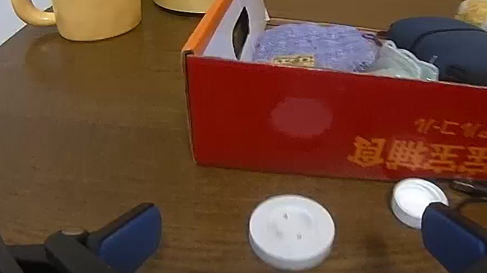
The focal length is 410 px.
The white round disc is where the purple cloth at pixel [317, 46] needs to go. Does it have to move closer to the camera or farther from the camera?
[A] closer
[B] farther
A
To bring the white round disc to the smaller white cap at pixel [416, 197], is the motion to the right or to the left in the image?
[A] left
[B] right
B
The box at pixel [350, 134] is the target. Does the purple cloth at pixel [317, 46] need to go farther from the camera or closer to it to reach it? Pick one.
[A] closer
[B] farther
A
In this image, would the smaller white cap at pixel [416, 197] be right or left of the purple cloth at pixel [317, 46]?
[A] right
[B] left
A
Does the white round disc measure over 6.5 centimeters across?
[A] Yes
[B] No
B
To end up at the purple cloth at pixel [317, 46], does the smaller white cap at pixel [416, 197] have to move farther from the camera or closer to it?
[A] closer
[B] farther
B
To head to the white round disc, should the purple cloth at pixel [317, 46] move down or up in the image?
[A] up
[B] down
B
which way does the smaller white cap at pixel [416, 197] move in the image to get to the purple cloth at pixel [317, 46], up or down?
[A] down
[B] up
B
